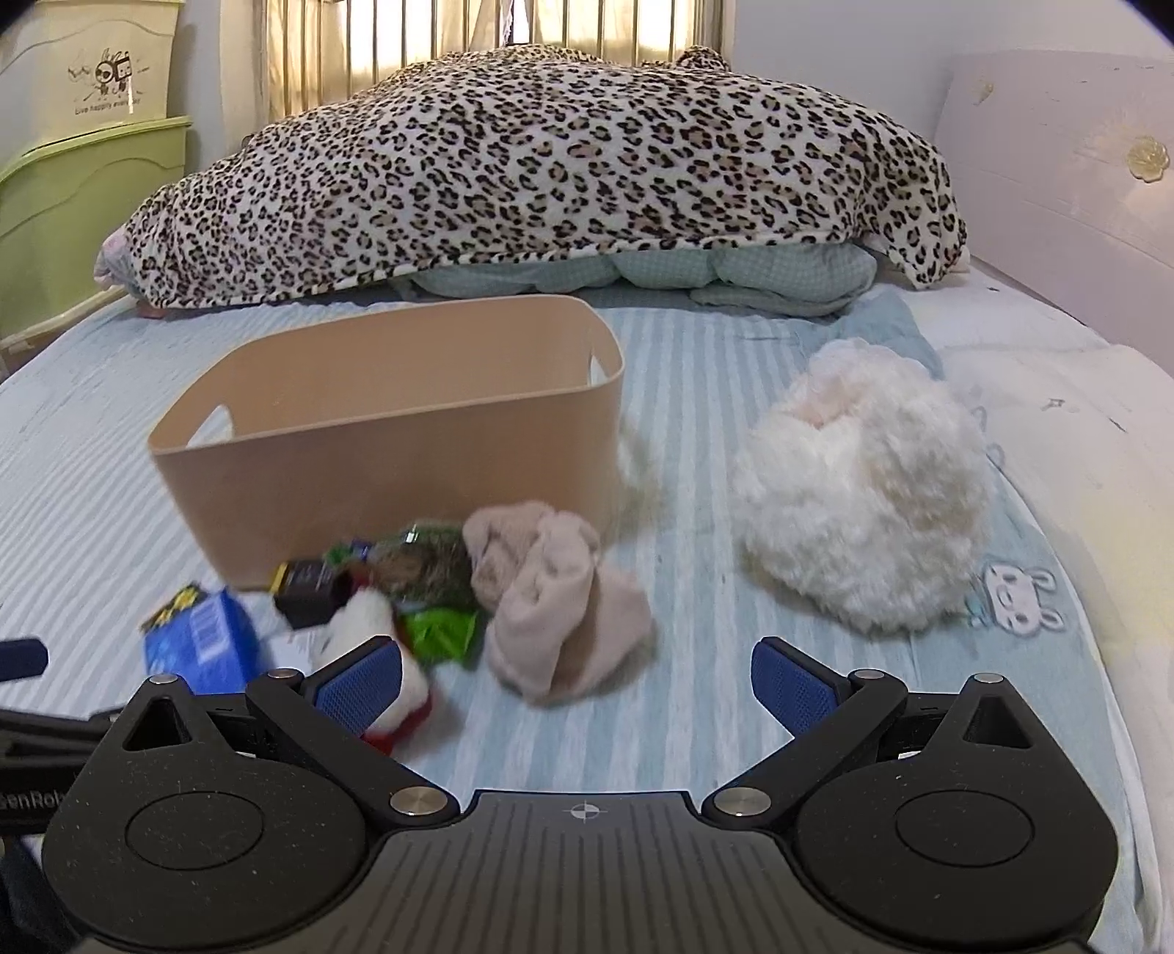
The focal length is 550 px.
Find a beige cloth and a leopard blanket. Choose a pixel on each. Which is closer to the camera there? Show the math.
Beige cloth: at (572, 614), depth ~ 23.6 cm
Leopard blanket: at (515, 153), depth ~ 60.0 cm
Comparison: 23.6 < 60.0
Answer: beige cloth
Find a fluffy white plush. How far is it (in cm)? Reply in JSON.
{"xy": [862, 481], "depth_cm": 27.0}
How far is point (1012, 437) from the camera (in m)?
0.404
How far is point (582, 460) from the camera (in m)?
0.293
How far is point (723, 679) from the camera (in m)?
0.271
